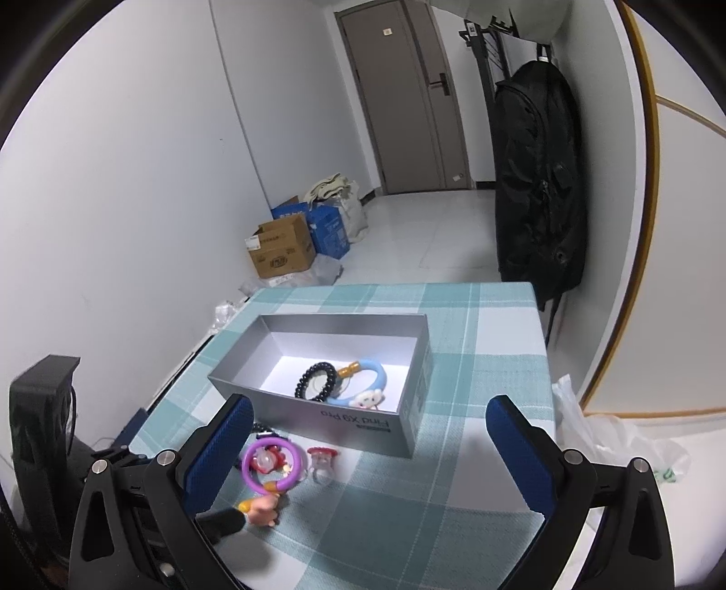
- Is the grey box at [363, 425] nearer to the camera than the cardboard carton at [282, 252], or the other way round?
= grey box
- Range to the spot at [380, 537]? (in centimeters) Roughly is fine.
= 14
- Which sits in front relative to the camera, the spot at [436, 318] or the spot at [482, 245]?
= spot at [436, 318]
